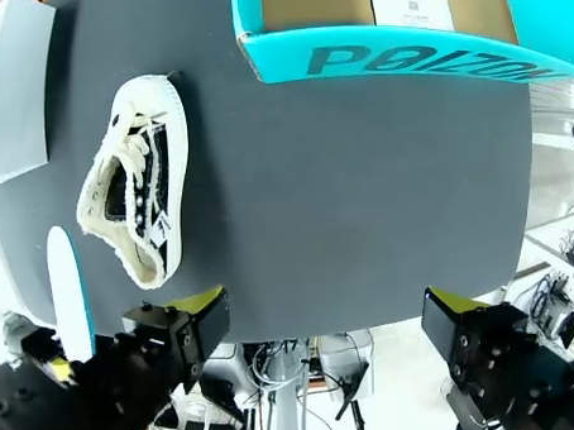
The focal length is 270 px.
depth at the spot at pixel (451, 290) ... 37 centimetres.
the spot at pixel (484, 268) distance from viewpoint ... 36 centimetres.
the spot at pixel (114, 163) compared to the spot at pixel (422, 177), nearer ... The spot at pixel (114, 163).
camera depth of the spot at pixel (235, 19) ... 13 centimetres.
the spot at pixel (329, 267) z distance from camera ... 35 centimetres.
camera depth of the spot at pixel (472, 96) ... 27 centimetres.
